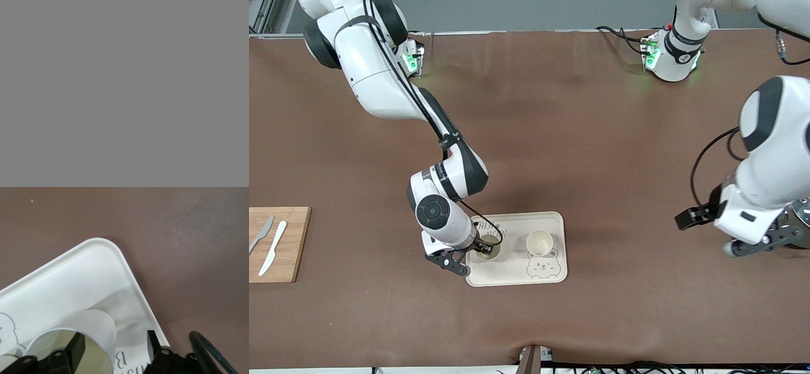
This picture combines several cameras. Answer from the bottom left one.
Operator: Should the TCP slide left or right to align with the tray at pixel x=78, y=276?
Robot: Pretty sure it's left.
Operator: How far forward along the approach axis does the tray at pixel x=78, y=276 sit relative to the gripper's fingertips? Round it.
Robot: The tray at pixel x=78, y=276: 0.04m.
